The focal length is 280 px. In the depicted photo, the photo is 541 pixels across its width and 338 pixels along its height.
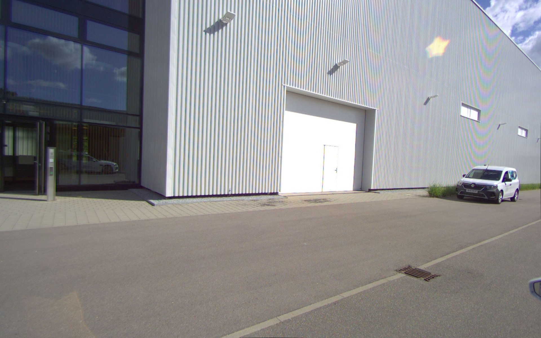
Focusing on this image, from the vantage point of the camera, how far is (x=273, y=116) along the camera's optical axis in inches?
439

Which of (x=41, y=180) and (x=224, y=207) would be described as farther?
(x=41, y=180)

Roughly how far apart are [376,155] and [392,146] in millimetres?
1643

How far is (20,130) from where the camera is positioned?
2089 centimetres

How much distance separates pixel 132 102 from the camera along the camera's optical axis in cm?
1319

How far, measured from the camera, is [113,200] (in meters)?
8.28

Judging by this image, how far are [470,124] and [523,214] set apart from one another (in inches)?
656

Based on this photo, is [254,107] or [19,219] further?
[254,107]

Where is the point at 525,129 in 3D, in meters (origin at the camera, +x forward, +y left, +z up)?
(34.38, -31.30, 4.88)

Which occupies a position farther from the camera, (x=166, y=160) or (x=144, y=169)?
(x=144, y=169)

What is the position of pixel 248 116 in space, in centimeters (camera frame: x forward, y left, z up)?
(1043, 91, 197)

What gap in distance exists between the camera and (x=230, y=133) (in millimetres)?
10012

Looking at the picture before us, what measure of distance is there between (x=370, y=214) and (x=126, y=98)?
12.9 meters

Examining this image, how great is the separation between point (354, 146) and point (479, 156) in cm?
1758

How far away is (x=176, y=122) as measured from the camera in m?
8.88

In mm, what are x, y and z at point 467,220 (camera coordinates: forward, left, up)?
(8525, -5995, -1453)

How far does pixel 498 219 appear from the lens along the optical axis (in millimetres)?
8843

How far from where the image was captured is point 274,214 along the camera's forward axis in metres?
7.71

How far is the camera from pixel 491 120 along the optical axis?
26.8 m

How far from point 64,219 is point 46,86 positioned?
22.0 ft

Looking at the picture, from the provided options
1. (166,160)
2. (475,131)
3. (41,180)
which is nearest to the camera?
(166,160)

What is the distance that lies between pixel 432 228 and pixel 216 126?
726cm

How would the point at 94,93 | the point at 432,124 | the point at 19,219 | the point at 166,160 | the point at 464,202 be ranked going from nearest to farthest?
the point at 19,219
the point at 166,160
the point at 94,93
the point at 464,202
the point at 432,124
